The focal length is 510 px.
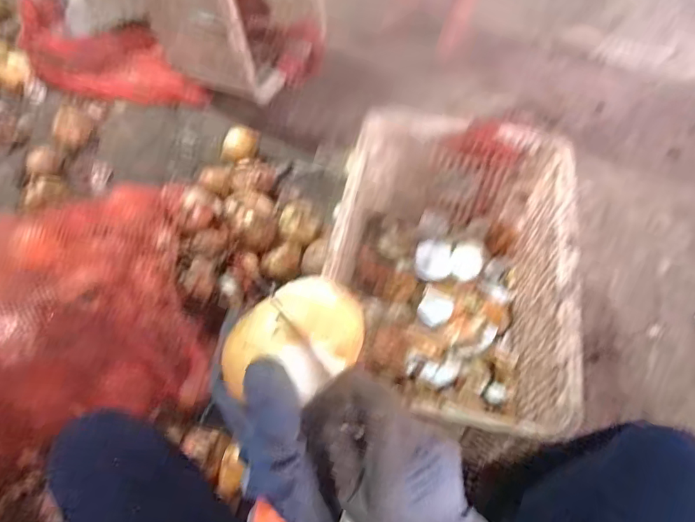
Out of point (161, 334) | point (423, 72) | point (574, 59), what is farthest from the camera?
point (574, 59)

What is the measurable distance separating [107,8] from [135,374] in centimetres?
113.1

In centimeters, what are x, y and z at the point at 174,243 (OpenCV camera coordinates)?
(-30.6, -3.1, 90.0)

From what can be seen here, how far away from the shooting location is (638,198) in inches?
44.71

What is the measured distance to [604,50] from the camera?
1.488 meters

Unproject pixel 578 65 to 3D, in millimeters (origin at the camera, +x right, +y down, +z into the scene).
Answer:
(659, -557, 1448)

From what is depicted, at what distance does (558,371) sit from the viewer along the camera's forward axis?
0.678 metres

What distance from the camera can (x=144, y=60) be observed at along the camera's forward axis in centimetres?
132.6

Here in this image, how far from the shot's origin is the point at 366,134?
2.837 feet

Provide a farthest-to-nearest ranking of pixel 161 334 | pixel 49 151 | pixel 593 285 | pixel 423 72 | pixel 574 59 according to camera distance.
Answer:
pixel 574 59, pixel 423 72, pixel 49 151, pixel 593 285, pixel 161 334

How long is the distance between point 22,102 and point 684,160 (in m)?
1.639

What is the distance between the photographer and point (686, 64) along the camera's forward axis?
4.633 ft

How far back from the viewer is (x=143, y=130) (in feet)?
4.175

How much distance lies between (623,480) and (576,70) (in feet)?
4.084

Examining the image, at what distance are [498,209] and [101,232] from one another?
727 millimetres

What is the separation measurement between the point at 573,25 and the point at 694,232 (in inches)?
31.72

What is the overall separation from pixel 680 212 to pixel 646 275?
190 mm

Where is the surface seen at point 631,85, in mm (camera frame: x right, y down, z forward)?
(767, -473, 1374)

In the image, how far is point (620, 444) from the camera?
0.512 m

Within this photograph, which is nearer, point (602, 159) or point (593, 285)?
point (593, 285)

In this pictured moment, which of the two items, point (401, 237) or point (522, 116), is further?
point (522, 116)

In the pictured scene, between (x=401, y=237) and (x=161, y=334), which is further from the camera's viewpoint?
(x=401, y=237)

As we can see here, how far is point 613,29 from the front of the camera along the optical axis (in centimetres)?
153.1
